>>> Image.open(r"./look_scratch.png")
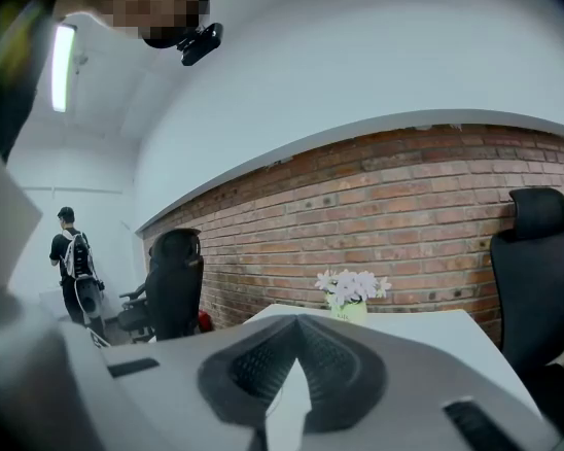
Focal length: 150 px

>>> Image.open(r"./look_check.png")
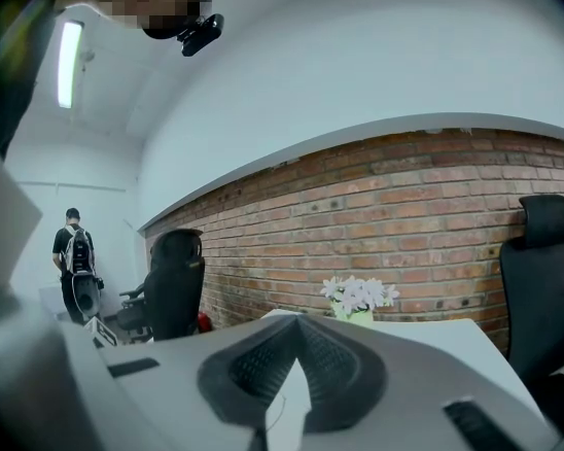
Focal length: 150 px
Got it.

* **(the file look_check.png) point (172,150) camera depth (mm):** 1185
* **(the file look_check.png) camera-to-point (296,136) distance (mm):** 557
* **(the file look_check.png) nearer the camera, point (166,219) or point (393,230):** point (393,230)
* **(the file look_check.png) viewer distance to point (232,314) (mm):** 918
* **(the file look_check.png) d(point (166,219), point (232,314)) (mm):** 1380
